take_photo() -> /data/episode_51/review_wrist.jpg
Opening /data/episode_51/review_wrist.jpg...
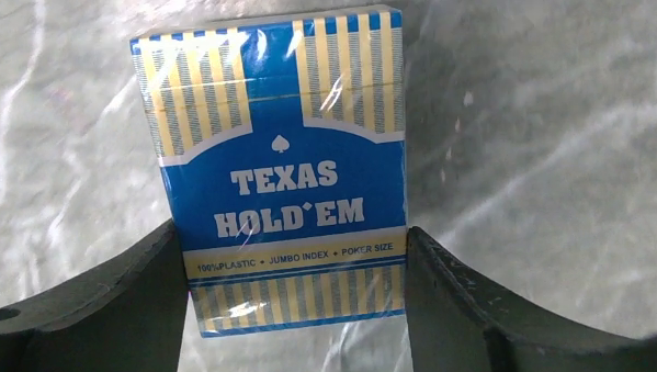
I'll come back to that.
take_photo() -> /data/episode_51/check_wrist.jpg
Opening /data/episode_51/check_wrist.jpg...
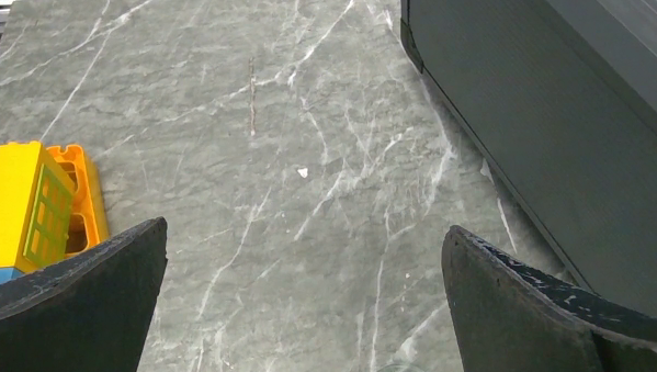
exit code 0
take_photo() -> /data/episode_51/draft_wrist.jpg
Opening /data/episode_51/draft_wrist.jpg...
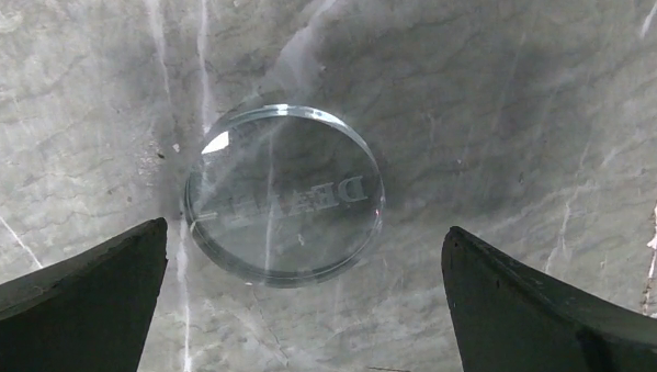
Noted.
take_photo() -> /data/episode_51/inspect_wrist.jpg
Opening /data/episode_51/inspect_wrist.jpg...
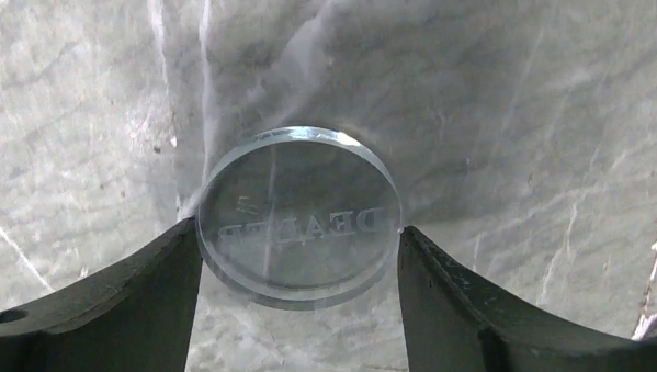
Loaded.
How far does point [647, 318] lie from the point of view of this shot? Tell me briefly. Somewhere near 8 inches.
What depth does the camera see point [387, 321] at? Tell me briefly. Point [387, 321] sits about 7 inches away.
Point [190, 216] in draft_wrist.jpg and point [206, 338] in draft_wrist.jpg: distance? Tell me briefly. It's about 2 inches.
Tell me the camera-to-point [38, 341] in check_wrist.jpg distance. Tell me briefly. It's about 3 inches away.
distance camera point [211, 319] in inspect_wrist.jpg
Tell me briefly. 7 inches from the camera.
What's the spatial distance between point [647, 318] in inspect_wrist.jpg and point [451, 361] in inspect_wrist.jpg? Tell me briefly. Looks like 6 inches.
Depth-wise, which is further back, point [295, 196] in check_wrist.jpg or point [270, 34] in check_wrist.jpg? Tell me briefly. Point [270, 34] in check_wrist.jpg, by depth.
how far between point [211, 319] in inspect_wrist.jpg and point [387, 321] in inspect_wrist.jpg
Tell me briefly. Close to 3 inches.
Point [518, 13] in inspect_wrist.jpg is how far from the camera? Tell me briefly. The depth is 5 inches.
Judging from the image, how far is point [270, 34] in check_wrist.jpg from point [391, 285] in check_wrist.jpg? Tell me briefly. My estimate is 12 inches.
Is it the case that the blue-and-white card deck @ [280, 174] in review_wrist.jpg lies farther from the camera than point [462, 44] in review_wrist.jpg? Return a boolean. false
